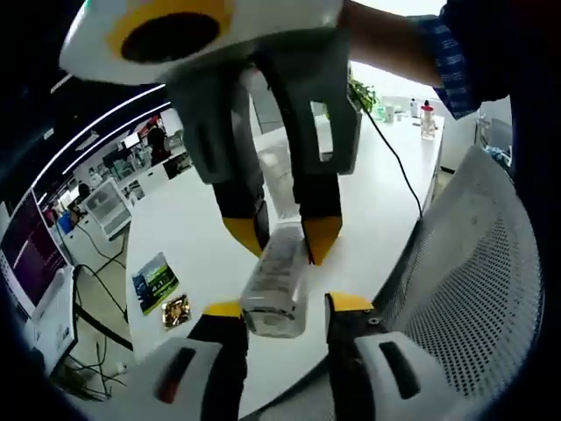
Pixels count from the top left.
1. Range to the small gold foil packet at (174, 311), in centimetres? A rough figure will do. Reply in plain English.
Close to 26 cm.
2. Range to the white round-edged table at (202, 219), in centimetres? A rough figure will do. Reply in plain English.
Close to 49 cm.
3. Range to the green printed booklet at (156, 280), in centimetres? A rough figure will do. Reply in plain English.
Close to 33 cm.
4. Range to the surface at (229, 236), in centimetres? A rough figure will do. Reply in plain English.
Close to 41 cm.
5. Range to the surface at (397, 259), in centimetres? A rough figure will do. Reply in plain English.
Close to 25 cm.
